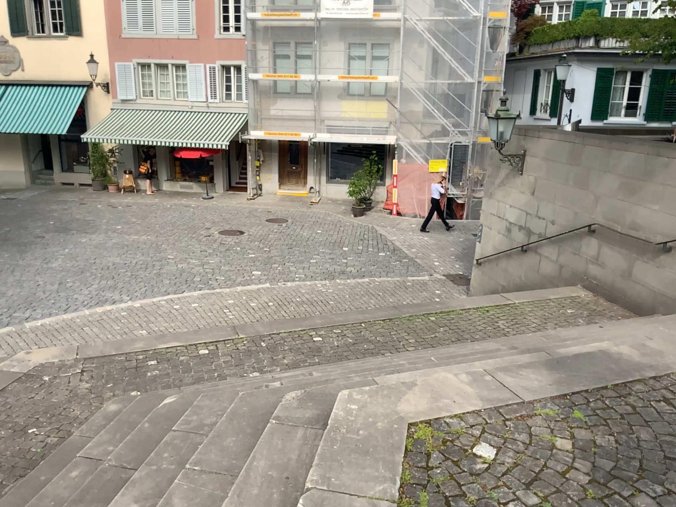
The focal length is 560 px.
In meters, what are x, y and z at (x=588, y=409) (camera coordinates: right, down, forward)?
(1.22, 0.74, 2.65)

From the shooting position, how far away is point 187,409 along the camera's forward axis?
340cm

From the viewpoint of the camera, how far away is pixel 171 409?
138 inches

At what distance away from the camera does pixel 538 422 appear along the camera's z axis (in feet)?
8.34

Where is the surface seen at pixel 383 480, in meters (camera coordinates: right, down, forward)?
(0.19, 0.85, 2.09)

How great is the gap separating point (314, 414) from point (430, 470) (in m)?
0.73

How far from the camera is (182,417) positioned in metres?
3.31

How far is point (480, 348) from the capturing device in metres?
3.54

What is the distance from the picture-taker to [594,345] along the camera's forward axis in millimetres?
3383

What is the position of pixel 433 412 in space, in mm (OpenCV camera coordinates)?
(466, 733, 2578)

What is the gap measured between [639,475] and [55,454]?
3.42 metres

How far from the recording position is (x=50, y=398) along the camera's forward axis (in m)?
4.85

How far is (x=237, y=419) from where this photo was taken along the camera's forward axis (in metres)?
2.99

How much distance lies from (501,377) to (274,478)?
1.30 m

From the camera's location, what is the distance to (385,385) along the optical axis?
9.18 feet
